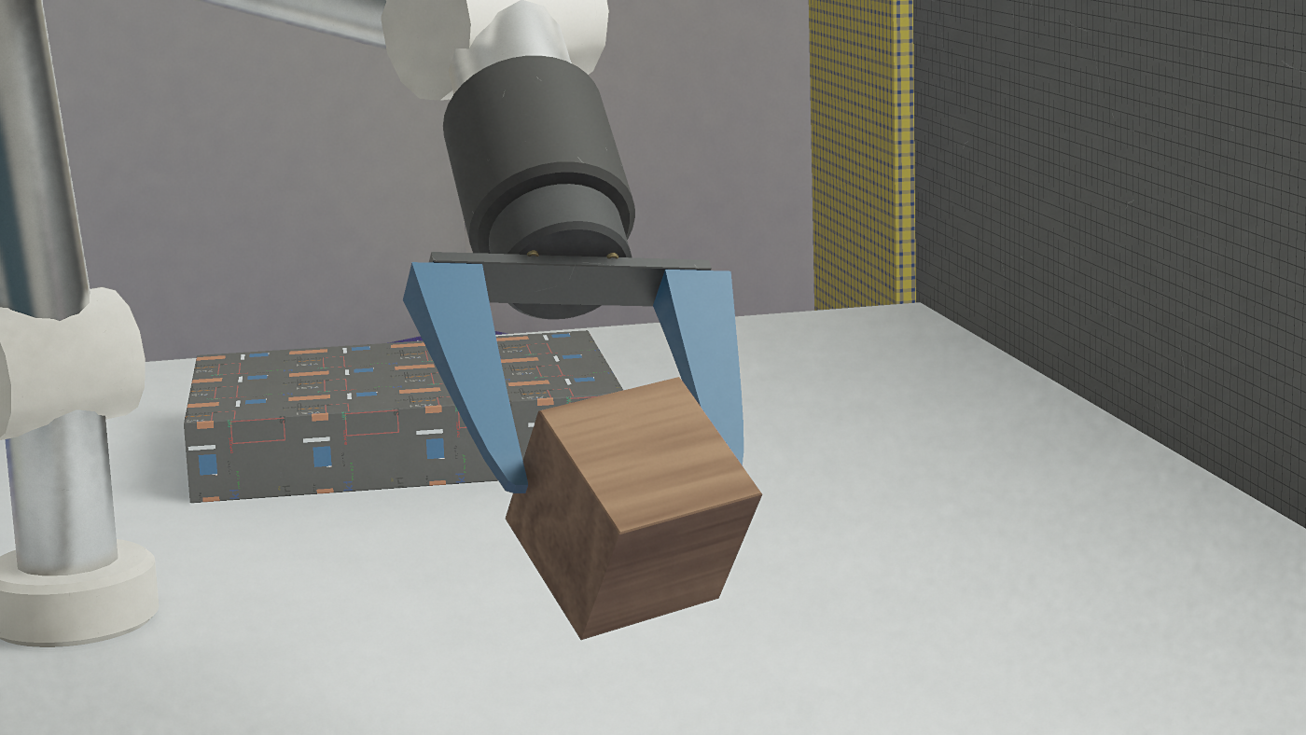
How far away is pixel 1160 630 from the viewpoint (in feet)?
4.046

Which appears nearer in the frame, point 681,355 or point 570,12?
point 681,355

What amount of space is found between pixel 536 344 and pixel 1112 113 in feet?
1.448

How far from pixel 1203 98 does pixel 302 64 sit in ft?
15.325

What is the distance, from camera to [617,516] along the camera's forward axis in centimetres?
84.1

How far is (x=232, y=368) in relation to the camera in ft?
5.489

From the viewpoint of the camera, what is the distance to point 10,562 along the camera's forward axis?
130.1 cm

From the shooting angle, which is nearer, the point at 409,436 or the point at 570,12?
the point at 570,12

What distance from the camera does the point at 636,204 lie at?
5.852 meters

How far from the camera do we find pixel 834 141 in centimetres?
324.0

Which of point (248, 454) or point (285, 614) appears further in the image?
point (248, 454)

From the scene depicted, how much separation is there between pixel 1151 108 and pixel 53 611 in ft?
2.566

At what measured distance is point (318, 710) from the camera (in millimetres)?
1162

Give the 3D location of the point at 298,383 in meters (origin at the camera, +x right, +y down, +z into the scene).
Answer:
(-0.243, 0.011, 1.620)

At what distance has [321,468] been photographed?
1541mm

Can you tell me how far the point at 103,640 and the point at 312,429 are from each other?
29.2cm

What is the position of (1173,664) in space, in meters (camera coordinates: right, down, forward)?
(0.261, 0.149, 1.183)

